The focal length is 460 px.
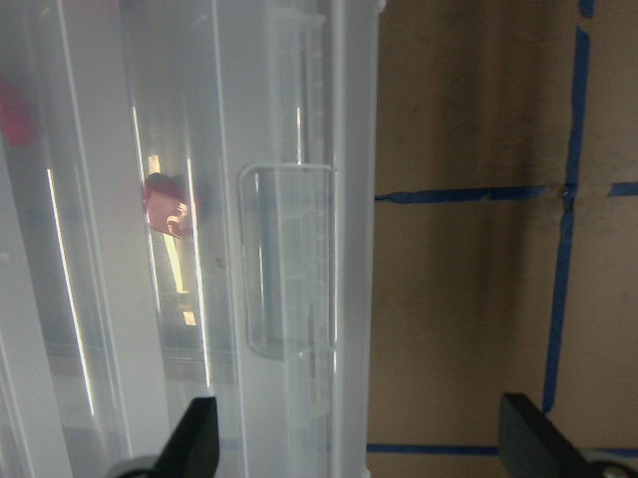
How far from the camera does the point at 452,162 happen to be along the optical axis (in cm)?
35.2

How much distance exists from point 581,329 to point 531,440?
30.1cm

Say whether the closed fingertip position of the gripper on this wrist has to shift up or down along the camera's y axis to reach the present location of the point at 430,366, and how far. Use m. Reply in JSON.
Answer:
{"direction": "down", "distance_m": 0.055}

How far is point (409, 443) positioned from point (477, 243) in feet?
0.665

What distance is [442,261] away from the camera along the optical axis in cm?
37.5

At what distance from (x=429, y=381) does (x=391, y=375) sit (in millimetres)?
34

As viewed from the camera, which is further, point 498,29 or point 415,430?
point 415,430

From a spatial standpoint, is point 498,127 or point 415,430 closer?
point 498,127

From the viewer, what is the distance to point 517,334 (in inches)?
15.20

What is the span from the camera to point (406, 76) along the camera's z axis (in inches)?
13.27

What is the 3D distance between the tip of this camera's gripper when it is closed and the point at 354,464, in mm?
87

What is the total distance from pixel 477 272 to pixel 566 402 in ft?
0.483

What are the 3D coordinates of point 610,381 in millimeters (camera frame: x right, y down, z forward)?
(243, 124, 390)

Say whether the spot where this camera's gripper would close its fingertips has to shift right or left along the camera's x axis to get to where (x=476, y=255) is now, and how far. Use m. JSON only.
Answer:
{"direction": "right", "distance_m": 0.111}

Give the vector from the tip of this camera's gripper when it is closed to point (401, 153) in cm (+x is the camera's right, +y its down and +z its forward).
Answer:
(4.8, -12.3, 19.4)

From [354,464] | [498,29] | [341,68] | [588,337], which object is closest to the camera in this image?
[341,68]

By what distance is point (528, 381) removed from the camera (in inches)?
15.66

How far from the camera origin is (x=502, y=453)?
0.143 meters

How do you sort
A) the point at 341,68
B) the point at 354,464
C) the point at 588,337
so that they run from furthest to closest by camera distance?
the point at 588,337, the point at 354,464, the point at 341,68

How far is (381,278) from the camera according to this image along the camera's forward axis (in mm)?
385

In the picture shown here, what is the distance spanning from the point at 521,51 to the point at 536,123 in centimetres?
5.3

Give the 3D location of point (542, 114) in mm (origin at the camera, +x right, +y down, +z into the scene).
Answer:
(158, -89, 334)

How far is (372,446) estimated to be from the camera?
43.7 cm

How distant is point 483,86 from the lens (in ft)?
1.093

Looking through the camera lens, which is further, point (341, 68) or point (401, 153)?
point (401, 153)

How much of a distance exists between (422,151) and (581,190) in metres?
0.123

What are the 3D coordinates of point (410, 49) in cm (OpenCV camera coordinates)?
(6.1, -13.4, 33.1)
